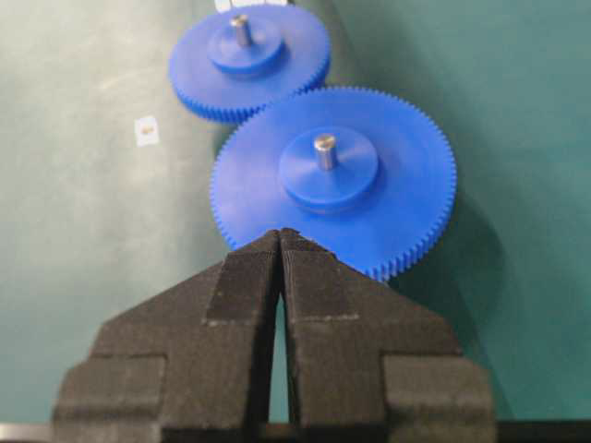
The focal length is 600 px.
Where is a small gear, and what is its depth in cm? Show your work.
Location: (247, 60)
Edges: (176, 91), (322, 25)
Apparent size = √((322 - 176)² + (91 - 25)²) = 160 px
Real size ≈ 11.9 cm
Distance from the camera = focal length · real size / apparent size = 600 · 11.9 / 160 = 44.6 cm
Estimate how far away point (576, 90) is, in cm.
44.2
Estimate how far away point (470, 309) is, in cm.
35.9
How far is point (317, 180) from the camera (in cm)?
35.1
